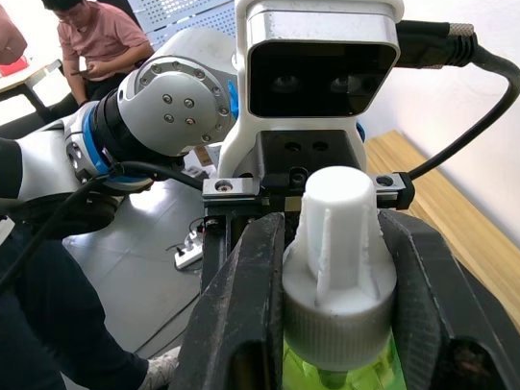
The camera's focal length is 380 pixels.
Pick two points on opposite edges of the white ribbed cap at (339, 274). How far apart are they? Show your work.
Actual size ~ 4.6 cm
Edge pixels: (339, 166), (339, 372)
Apparent size = 372 - 166 = 206 px
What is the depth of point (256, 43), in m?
0.098
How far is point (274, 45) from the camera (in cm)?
9.9
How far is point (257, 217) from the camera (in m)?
0.136
